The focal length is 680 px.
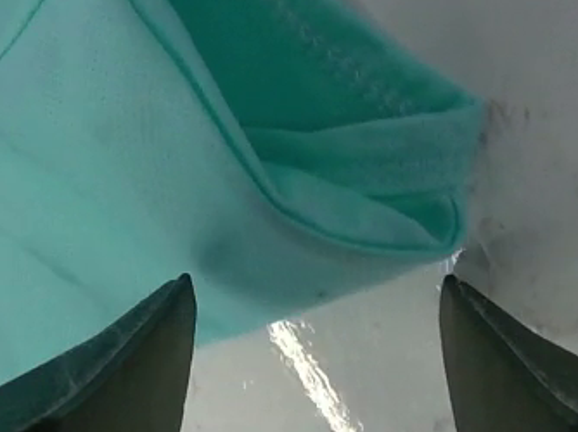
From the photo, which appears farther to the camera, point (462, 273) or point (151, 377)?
point (462, 273)

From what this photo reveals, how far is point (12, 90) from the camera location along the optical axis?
0.167 m

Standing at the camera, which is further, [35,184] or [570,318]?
[35,184]

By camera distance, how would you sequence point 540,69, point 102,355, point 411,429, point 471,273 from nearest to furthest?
1. point 102,355
2. point 540,69
3. point 471,273
4. point 411,429

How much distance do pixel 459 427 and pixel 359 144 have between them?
6.0 centimetres

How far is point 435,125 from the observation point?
13.2 cm

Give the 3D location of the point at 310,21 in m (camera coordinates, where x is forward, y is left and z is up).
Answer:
(0.139, -0.005, 0.040)

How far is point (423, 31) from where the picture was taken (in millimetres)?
132

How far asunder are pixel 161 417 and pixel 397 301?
0.063 metres

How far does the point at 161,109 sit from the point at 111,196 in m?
0.032

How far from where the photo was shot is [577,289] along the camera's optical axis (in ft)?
0.448

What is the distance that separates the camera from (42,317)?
0.677 ft

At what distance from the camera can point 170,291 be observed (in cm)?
13.7

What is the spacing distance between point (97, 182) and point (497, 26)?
0.098 m

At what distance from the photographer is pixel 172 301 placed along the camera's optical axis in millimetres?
131

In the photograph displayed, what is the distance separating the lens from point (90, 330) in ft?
0.651

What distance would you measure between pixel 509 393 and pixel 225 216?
2.85 inches

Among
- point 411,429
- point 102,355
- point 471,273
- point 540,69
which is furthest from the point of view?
point 411,429

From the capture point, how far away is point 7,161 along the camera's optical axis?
0.184 m

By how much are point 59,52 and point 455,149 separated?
0.291 feet

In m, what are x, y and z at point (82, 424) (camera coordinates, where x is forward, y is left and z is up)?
(0.083, 0.025, -0.025)

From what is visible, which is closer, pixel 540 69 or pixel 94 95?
pixel 540 69

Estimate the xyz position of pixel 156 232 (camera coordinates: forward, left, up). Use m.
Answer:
(0.161, 0.031, -0.004)
